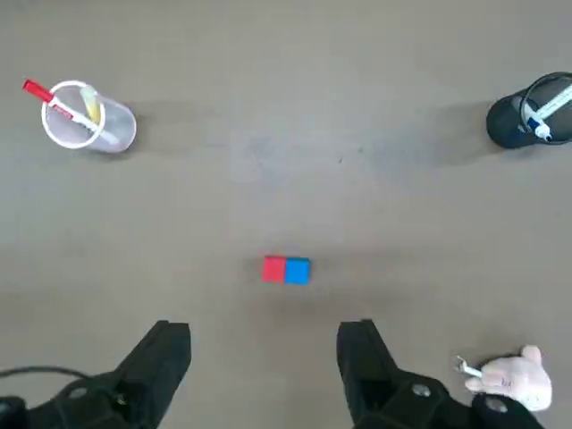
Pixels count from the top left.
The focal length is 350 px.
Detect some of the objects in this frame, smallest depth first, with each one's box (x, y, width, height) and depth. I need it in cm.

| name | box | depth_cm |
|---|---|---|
| red and white marker | [22, 80, 97, 64] | 46.5 |
| yellow glue stick | [80, 86, 20, 38] | 48.0 |
| pink plush toy | [466, 346, 86, 66] | 50.2 |
| white mesh pen holder | [23, 80, 114, 73] | 50.3 |
| blue cube | [284, 257, 27, 28] | 53.0 |
| red cube | [262, 257, 25, 26] | 53.3 |

